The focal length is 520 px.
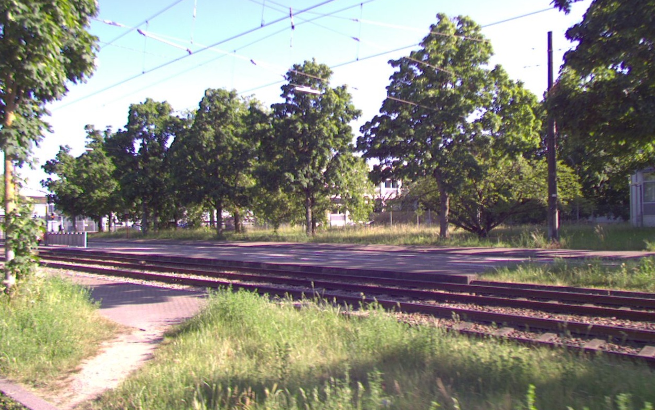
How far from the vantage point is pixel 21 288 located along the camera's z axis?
25.5 ft

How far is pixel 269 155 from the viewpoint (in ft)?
132

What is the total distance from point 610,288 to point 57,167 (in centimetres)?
7255

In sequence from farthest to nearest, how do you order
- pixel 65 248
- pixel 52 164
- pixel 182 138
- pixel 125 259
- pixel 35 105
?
1. pixel 52 164
2. pixel 182 138
3. pixel 65 248
4. pixel 125 259
5. pixel 35 105

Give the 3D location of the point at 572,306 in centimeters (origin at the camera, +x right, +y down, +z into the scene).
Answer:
(436, 176, 910)

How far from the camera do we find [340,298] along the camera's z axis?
1079 cm

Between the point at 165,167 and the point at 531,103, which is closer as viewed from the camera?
the point at 531,103

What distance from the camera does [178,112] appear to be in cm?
5288

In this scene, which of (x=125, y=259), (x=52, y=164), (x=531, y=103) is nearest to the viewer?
(x=125, y=259)

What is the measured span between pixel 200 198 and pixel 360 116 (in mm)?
16229

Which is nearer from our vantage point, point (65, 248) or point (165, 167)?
point (65, 248)

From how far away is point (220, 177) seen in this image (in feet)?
160

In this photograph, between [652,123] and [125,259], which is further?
[125,259]

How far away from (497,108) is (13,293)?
90.5ft

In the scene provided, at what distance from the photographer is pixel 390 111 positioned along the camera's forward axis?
30679 mm

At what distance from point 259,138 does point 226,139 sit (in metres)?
5.84

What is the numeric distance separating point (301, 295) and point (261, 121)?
28.3 m

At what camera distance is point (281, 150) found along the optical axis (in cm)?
4073

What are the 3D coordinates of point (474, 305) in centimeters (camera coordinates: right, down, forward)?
(291, 192, 1020)

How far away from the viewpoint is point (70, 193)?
62044 millimetres

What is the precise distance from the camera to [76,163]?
72.1 m

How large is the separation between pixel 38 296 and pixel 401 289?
26.5ft

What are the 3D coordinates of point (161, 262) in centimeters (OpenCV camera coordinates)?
(-684, 231, 2182)
